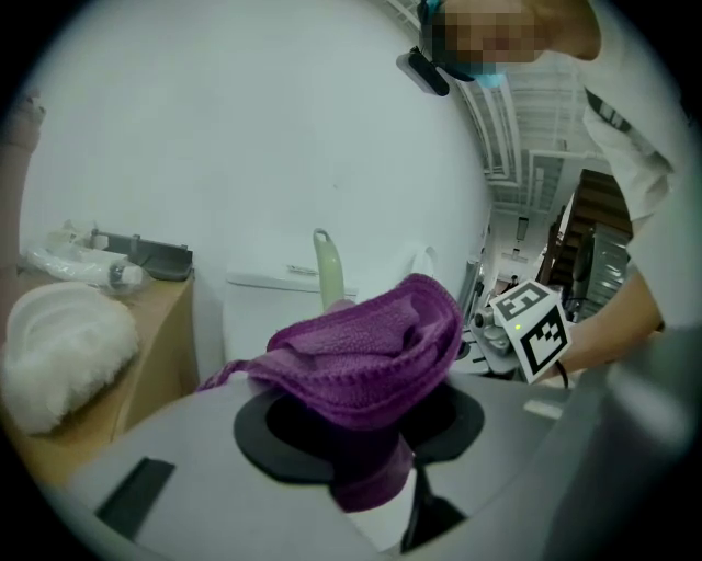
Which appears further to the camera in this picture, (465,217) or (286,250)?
(465,217)

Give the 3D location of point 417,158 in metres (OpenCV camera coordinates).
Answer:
(0.392, -0.728, 0.825)

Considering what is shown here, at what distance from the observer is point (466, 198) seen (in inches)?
56.97

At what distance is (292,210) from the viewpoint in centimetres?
52.4

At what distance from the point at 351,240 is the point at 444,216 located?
3.171 feet

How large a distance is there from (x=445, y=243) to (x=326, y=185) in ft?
3.916

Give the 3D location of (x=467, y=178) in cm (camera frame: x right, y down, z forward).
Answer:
(121.1, -106.1, 136.2)

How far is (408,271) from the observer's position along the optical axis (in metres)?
1.045

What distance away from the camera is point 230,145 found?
34.1 cm

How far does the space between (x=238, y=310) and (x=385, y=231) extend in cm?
73.0

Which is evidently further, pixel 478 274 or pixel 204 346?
pixel 478 274

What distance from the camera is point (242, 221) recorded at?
440mm

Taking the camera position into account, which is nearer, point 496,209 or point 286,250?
point 286,250

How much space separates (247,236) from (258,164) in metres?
0.228

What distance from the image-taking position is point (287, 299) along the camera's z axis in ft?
1.190

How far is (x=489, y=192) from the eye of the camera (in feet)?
6.854

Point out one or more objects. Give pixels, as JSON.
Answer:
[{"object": "bunched purple cloth", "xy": [369, 340]}]

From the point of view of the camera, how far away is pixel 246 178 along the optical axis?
0.405m
